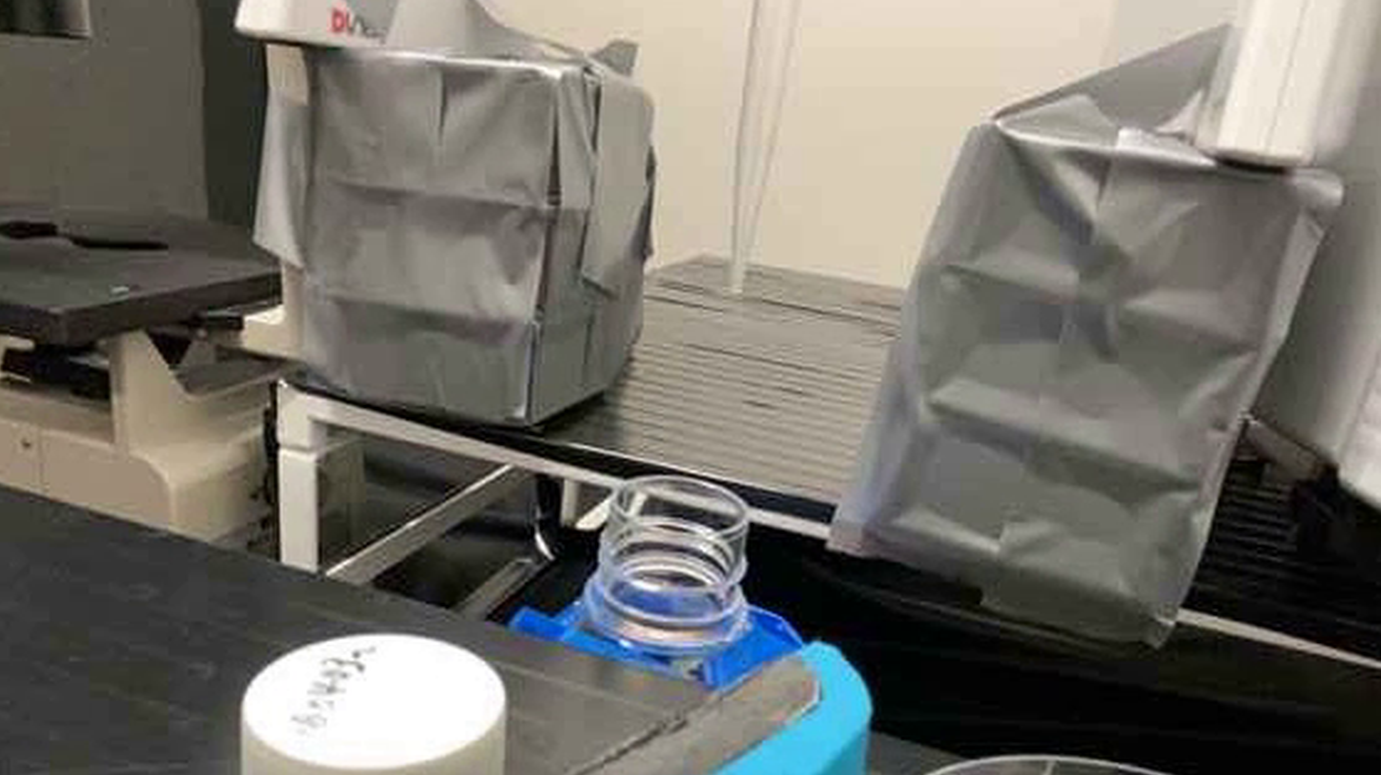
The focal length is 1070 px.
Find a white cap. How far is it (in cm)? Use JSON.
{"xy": [377, 729], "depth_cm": 15.7}
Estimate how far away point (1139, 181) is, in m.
0.257
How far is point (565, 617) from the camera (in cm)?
28.1
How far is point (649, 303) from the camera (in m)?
0.616
